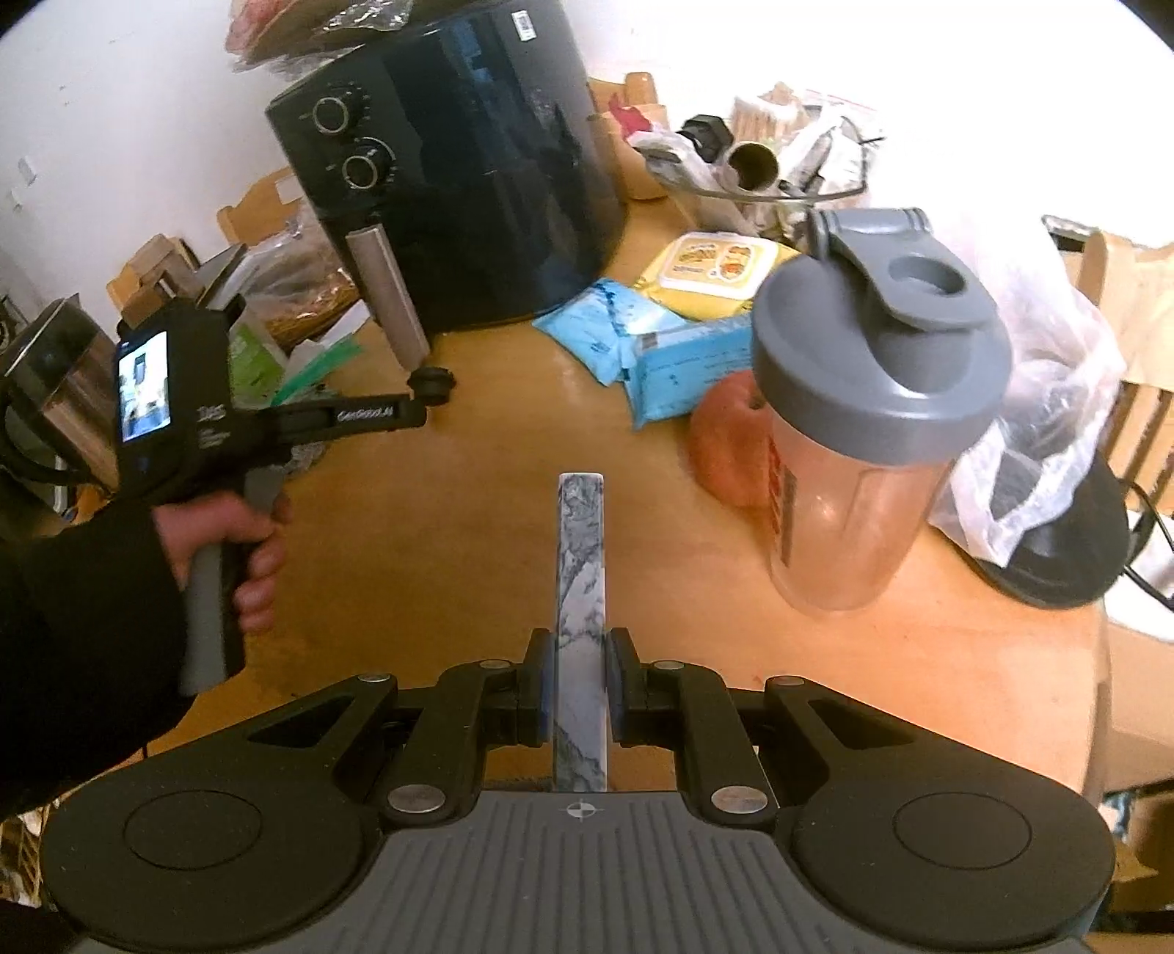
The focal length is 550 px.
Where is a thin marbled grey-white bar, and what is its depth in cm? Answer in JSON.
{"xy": [582, 558], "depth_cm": 14.4}
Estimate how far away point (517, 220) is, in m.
0.391
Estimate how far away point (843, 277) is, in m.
0.138
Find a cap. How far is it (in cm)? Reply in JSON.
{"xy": [431, 384], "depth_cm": 41.5}
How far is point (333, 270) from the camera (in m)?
0.577
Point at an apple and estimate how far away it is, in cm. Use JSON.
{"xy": [734, 441], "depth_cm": 27.8}
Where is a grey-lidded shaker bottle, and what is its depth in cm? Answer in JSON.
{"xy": [866, 441], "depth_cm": 13.9}
